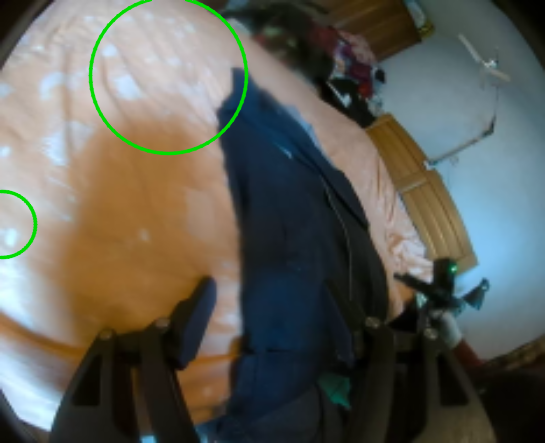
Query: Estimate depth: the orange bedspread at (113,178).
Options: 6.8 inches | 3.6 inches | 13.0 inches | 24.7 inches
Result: 3.6 inches
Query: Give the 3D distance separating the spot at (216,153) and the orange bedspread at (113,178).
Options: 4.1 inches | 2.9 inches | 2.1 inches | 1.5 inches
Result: 4.1 inches
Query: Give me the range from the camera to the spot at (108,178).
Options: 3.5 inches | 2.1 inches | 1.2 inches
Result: 3.5 inches
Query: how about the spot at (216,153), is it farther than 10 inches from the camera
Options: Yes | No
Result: No
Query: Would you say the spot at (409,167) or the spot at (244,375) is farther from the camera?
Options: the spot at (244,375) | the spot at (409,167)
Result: the spot at (409,167)
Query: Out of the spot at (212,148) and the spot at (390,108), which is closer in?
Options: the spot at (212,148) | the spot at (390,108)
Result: the spot at (212,148)
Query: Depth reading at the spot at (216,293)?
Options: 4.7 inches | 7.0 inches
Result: 4.7 inches
